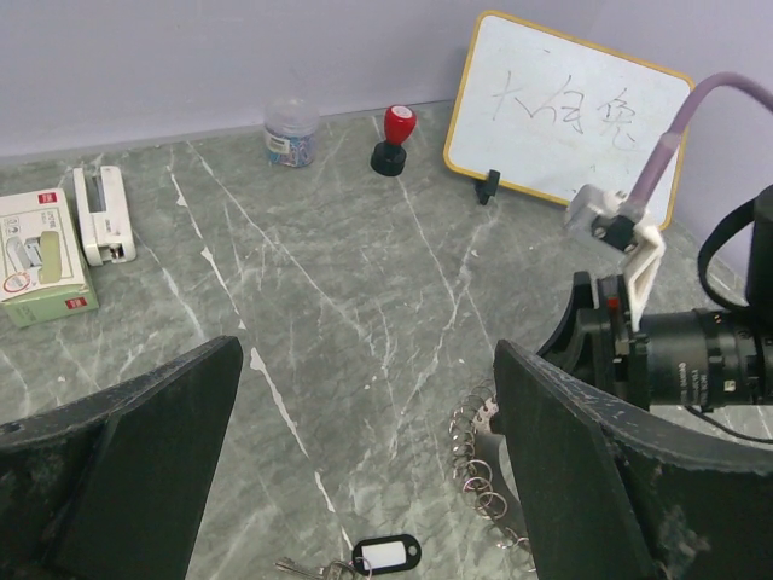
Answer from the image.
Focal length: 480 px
Query: To put the stapler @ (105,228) at the image centre by sliding the object itself, should it move left or right?
Result: right
Query: Which side should I shove the stapler from, left or right, so it slides out of the frame across the more distant side edge?
Result: left
